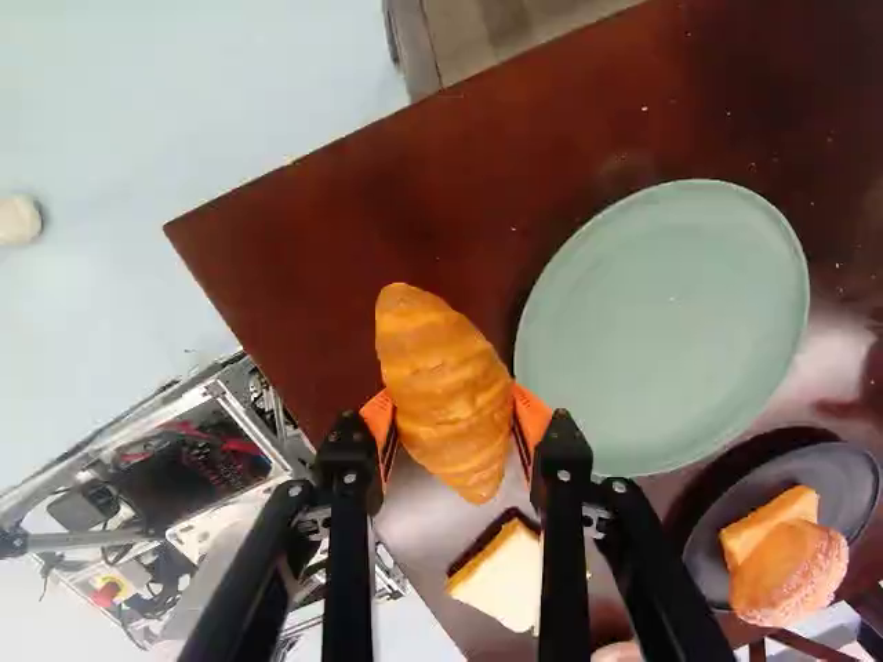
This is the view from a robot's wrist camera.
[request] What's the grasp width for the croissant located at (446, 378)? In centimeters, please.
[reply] Roughly 5.7 centimetres.
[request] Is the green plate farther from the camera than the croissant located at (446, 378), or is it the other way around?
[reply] The green plate.
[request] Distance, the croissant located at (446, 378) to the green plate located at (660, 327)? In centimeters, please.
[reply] Roughly 22.4 centimetres.
